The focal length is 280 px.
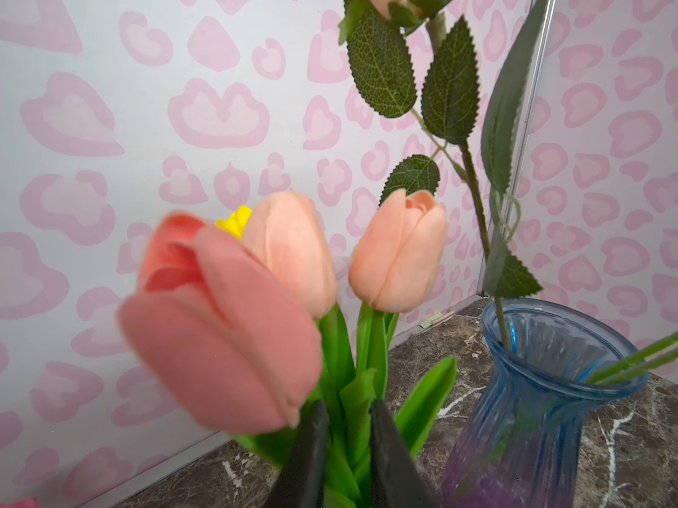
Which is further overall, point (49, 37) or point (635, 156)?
point (635, 156)

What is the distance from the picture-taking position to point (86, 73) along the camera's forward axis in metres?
0.246

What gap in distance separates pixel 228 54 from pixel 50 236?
232 mm

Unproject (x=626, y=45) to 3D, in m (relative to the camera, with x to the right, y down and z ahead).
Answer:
(0.484, -0.328, 0.461)

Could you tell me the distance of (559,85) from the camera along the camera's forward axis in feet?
1.783

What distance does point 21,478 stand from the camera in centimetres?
29.5

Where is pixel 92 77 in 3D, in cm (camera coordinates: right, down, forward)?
(-21.0, -14.1, 24.9)

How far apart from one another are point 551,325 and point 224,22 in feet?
1.338

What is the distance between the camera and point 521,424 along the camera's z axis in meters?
0.211

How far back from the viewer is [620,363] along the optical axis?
7.23 inches

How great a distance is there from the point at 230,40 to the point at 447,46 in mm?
275

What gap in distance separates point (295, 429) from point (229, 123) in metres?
0.314

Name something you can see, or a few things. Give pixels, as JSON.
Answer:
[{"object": "yellow tulip", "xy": [237, 221]}]

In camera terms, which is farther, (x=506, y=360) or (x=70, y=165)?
(x=70, y=165)

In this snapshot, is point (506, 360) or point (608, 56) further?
point (608, 56)

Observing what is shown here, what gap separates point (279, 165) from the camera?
0.360m

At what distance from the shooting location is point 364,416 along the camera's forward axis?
0.329 ft

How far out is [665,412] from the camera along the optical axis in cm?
40.0
